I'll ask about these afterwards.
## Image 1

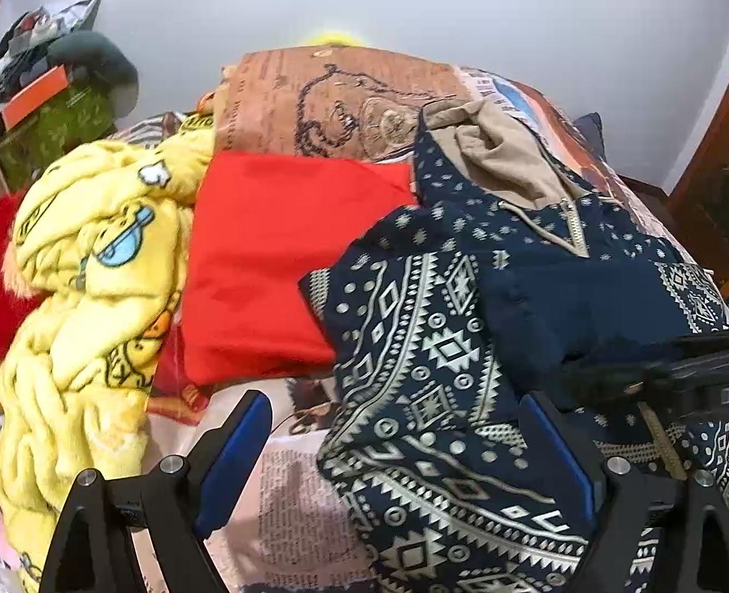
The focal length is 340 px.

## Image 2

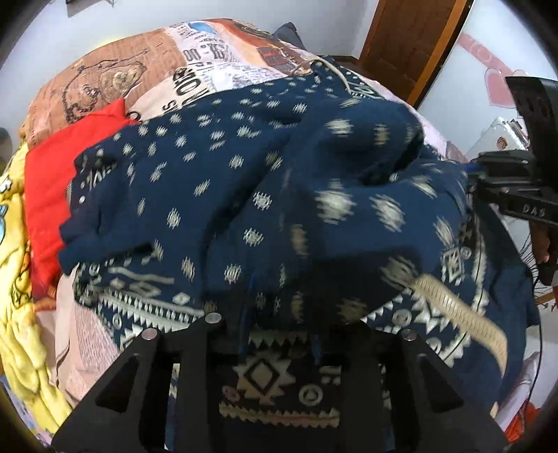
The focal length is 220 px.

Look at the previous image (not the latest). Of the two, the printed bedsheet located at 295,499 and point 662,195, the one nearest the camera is the printed bedsheet located at 295,499.
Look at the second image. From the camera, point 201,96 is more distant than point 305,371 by 147 millimeters.
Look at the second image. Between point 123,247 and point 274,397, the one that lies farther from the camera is point 123,247.
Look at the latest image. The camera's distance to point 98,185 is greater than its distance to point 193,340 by 97 millimeters.
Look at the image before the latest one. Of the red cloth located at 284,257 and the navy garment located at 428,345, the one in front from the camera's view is the navy garment.
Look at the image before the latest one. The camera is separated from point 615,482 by 54 millimeters.
